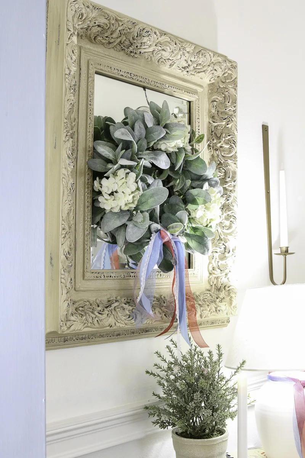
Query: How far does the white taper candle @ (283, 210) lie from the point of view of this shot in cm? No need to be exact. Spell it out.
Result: one hundred ninety-three centimetres
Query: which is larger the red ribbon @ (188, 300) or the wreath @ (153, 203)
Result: the wreath
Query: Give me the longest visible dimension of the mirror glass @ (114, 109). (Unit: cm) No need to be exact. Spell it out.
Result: forty-eight centimetres
